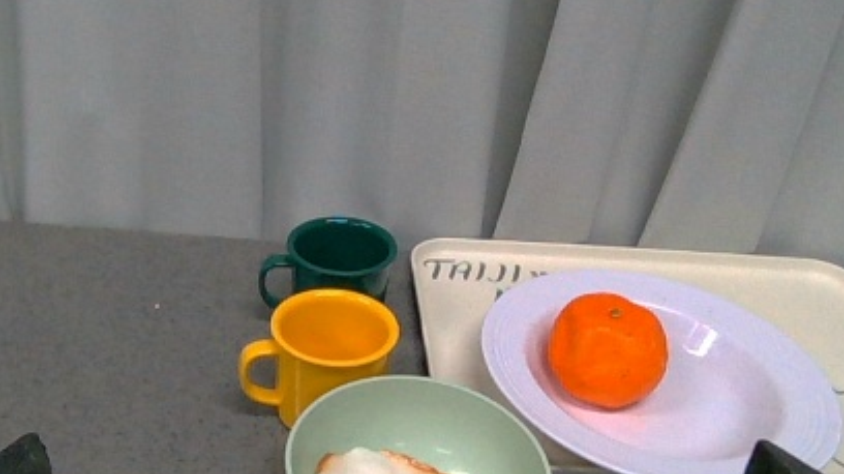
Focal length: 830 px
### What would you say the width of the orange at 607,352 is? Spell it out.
Three inches

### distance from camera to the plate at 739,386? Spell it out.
Twenty-two inches

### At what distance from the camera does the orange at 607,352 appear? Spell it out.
Twenty inches

